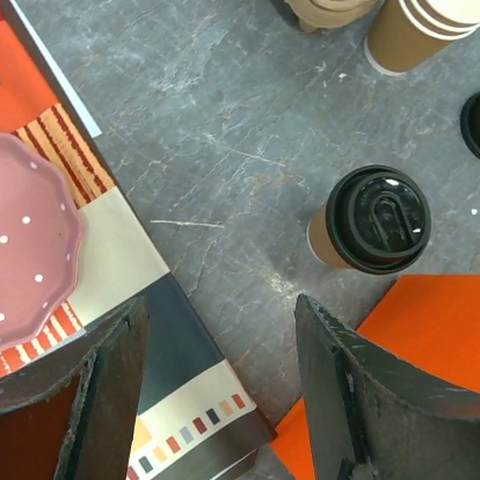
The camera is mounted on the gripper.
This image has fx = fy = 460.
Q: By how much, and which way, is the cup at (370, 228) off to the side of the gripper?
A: For the cup at (370, 228): 11.3 cm to the right.
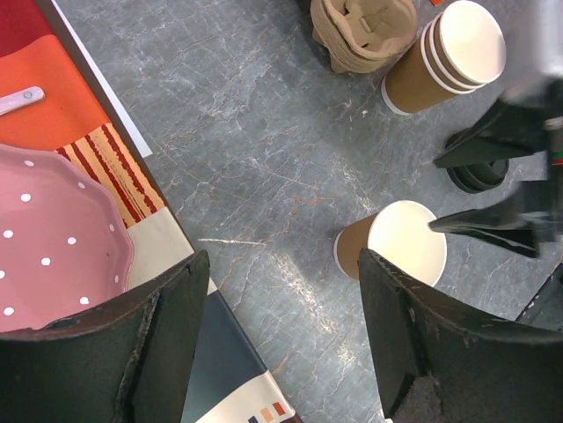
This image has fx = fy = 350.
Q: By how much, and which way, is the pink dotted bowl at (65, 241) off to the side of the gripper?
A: For the pink dotted bowl at (65, 241): 18.6 cm to the left.
